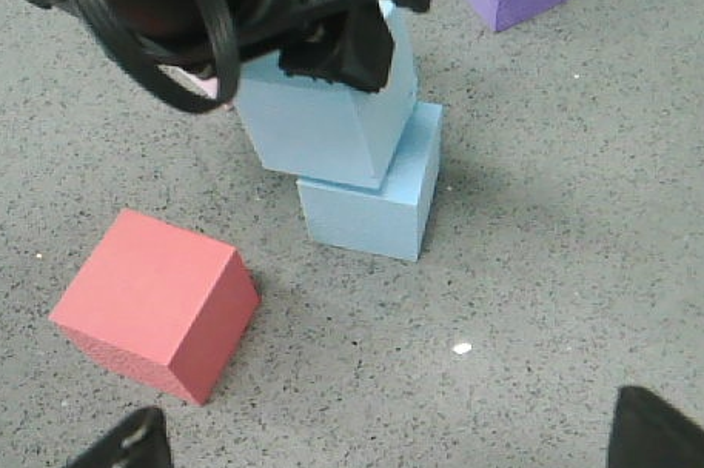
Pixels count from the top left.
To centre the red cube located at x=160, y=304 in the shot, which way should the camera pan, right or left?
left

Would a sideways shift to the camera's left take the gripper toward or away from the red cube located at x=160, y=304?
toward

